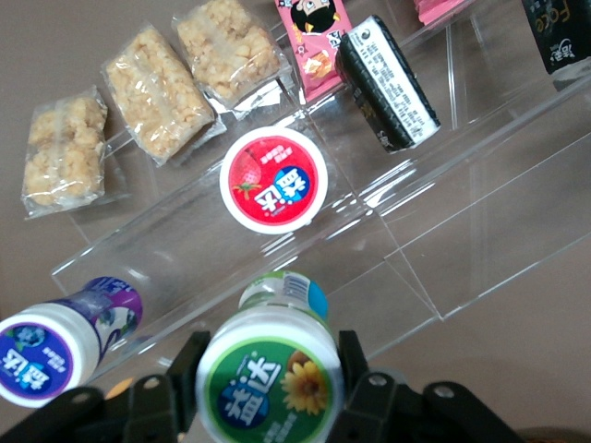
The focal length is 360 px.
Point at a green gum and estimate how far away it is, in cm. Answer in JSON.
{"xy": [267, 382], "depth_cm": 12.2}
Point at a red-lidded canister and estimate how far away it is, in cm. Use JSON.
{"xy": [272, 180], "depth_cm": 17.9}
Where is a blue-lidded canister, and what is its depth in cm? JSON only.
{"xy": [42, 354], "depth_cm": 19.2}
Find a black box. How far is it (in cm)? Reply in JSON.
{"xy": [558, 32], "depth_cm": 21.6}
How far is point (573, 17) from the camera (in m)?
0.202
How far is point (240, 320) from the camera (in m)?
0.130
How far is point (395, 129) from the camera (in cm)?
20.5
